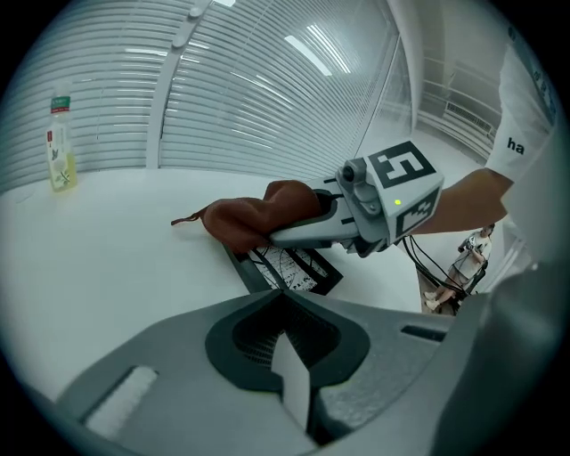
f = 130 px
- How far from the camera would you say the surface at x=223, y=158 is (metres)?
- 0.401 m
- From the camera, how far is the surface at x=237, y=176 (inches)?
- 15.9 in
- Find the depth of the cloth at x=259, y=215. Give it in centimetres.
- 15.2 cm
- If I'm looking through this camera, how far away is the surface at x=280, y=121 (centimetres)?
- 42.9 cm
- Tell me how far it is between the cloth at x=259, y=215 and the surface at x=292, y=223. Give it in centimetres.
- 4.1 cm
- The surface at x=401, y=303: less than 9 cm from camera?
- no
